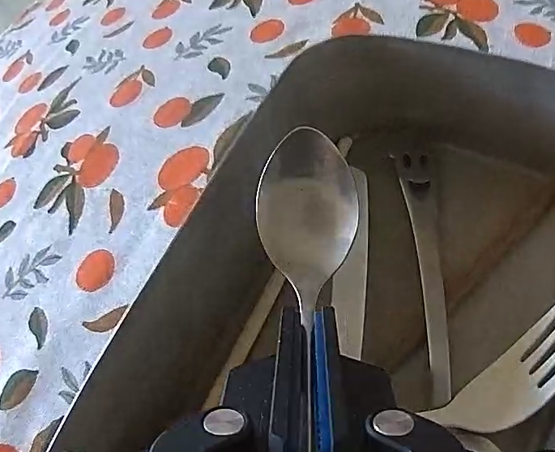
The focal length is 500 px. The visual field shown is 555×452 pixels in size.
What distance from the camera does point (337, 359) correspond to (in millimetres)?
100

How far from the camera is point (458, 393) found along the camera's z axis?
0.144 meters

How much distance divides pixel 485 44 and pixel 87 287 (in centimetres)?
22.6

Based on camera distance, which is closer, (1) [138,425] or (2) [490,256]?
(1) [138,425]

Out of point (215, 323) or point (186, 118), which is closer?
point (215, 323)

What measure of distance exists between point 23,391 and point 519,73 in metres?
0.234

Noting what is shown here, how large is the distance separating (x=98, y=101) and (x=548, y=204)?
0.818ft

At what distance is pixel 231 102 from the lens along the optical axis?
0.817 feet

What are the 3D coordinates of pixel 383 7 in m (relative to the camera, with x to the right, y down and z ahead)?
(0.059, -0.124, 0.260)

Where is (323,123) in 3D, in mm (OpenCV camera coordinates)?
(18, -40, 194)

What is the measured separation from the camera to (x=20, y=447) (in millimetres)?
179

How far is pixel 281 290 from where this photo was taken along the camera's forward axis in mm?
184

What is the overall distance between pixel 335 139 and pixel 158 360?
0.376ft

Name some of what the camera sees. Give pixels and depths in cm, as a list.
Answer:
- metal utensil (427, 255): 17.5 cm
- white plastic fork (520, 376): 13.2 cm
- metal spoon (307, 206): 14.0 cm

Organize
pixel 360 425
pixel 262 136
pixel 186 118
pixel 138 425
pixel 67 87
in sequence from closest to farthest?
pixel 360 425 < pixel 138 425 < pixel 262 136 < pixel 186 118 < pixel 67 87

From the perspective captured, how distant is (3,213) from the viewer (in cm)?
25.5

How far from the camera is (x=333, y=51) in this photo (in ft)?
0.567

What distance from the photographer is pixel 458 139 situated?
7.48 inches
